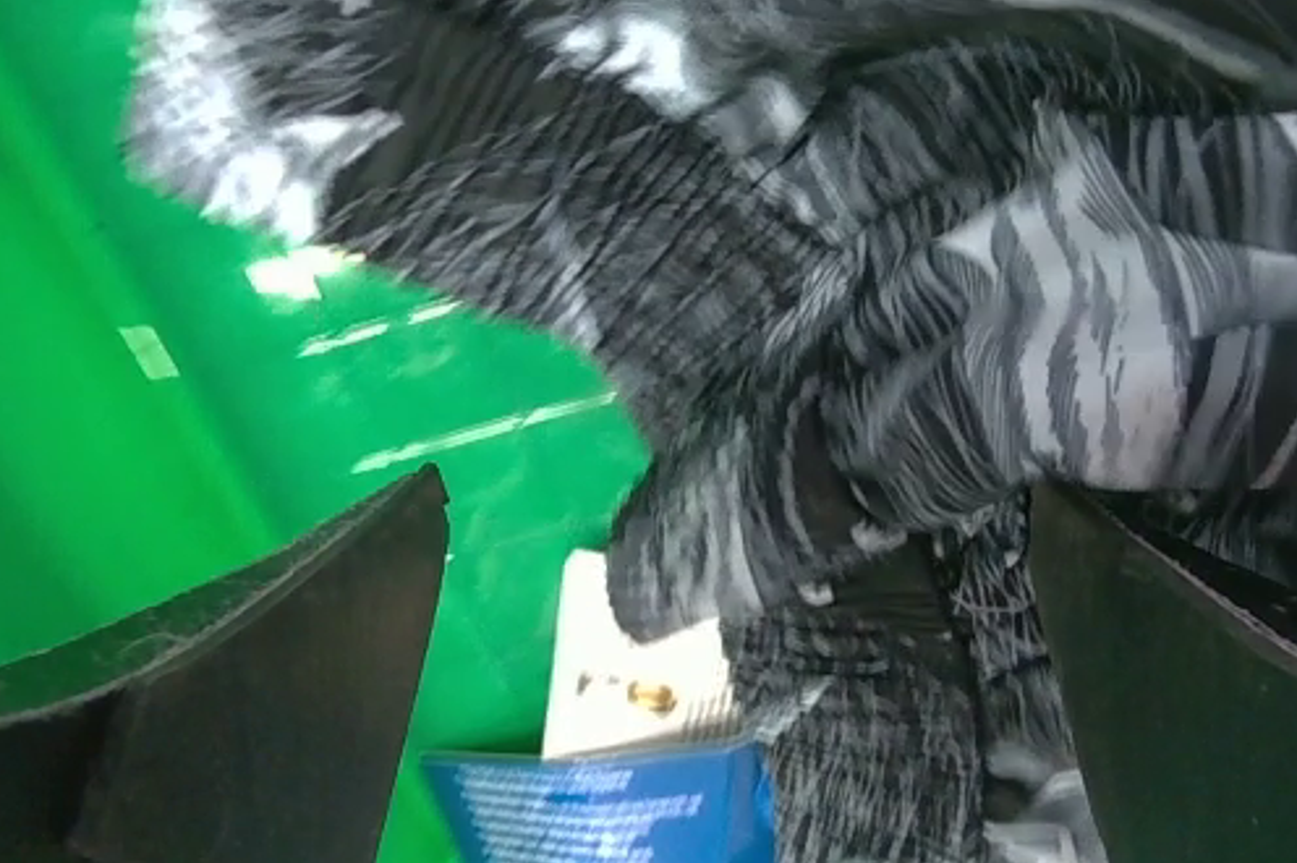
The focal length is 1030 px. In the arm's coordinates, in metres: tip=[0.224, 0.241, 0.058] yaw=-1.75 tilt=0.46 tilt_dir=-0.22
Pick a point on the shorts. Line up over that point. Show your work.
Shorts: at (963, 252)
Going straight down, the gripper lands at: (735, 500)
Gap right in the picture ≈ 0.026 m
Gap up in the picture ≈ 0.042 m
Picture right, in the arm's axes = (cos(yaw), sin(yaw)) = (cos(-1.75), sin(-1.75)) = (-0.178, -0.984)
Picture up, in the arm's axes = (-sin(yaw), cos(yaw)) = (0.984, -0.178)
Move = gap right × picture right + gap up × picture up = 0.026 × (-0.178, -0.984) + 0.042 × (0.984, -0.178) = (0.037, -0.033) m
Goal = tip + move = (0.224, 0.241) + (0.037, -0.033) = (0.261, 0.208) m
Distance to move = √(0.037² + (-0.033)²) = 0.050 m
Lined up before moving (within 0.02 m)? 0.050 ≥ 0.02, so no
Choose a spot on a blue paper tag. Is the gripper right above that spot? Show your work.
Blue paper tag: at (602, 830)
Going straight down, the gripper lands at: (735, 500)
Gap right in the picture ≈ -0.027 m
Gap up in the picture ≈ -0.091 m
Picture right, in the arm's axes = (cos(yaw), sin(yaw)) = (cos(-1.75), sin(-1.75)) = (-0.178, -0.984)
Picture up, in the arm's axes = (-sin(yaw), cos(yaw)) = (0.984, -0.178)
Move = gap right × picture right + gap up × picture up = -0.027 × (-0.178, -0.984) + (-0.091) × (0.984, -0.178) = (-0.085, 0.043) m
Goal = tip + move = (0.224, 0.241) + (-0.085, 0.043) = (0.139, 0.284) m
Distance to move = √((-0.085)² + 0.043²) = 0.095 m
Lined up (within 0.02 m)? 0.095 ≥ 0.02, so no
